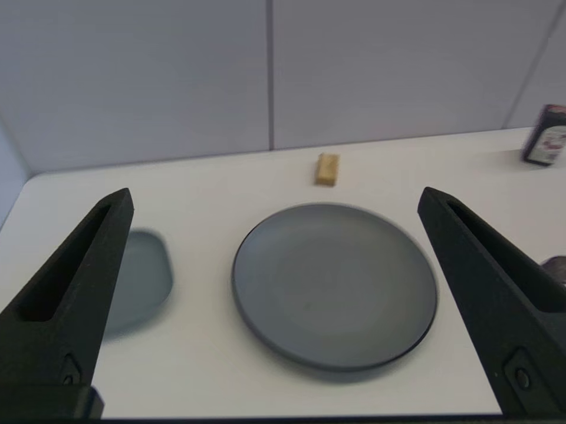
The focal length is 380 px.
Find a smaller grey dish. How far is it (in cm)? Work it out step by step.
Location: (145, 275)
Edges: (134, 324), (156, 235)
Size in pixels = sqrt((156 - 134)^2 + (324 - 235)^2) = 92 px
Physical size: about 11.3 cm
Depth = focal length * physical size / size in pixels = 380 * 11.3 / 92 = 46.7 cm
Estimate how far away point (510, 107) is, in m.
0.62
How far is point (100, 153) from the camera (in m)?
0.61
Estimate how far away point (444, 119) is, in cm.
62.6
